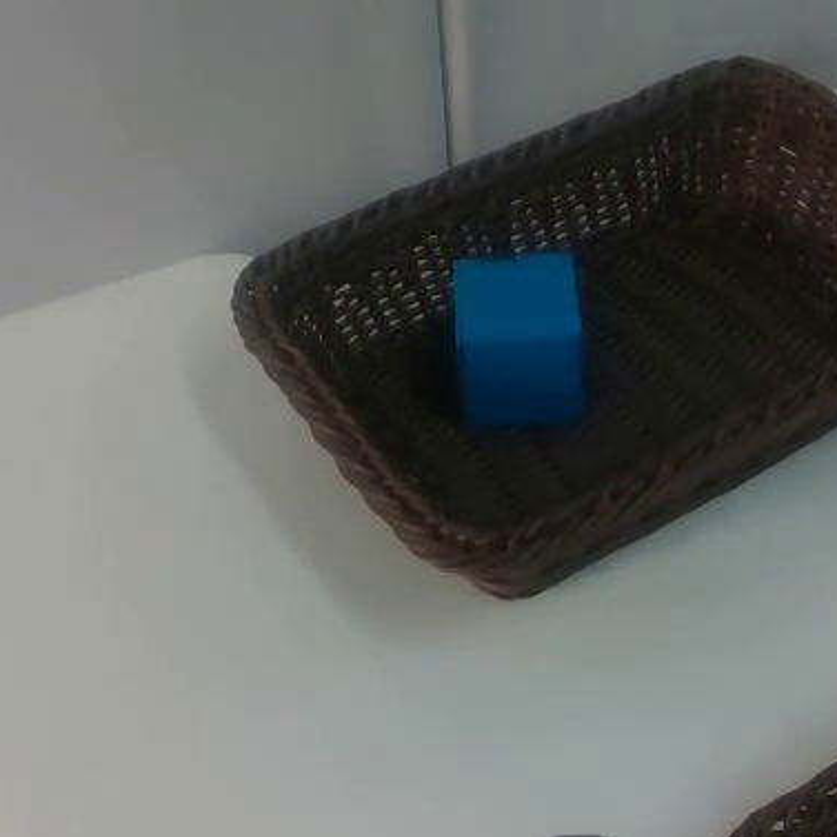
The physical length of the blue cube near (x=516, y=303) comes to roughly 2.7 in.
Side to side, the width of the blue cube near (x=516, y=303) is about 1.9 in.
